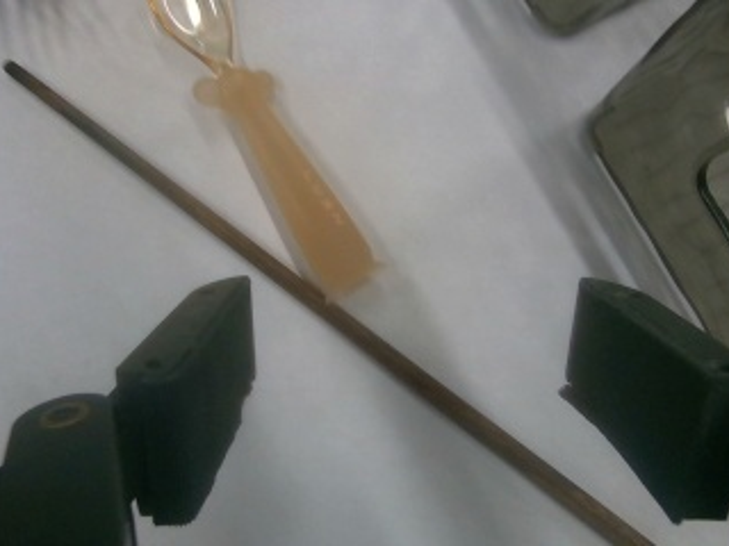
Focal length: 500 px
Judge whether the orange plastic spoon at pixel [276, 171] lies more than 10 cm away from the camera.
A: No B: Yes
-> B
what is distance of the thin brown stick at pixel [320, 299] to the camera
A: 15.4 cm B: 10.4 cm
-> A
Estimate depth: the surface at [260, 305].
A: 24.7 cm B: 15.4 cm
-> B
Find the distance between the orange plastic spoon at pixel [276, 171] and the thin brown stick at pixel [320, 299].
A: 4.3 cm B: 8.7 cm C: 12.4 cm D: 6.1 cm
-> A
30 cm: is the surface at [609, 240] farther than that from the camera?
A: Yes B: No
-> B
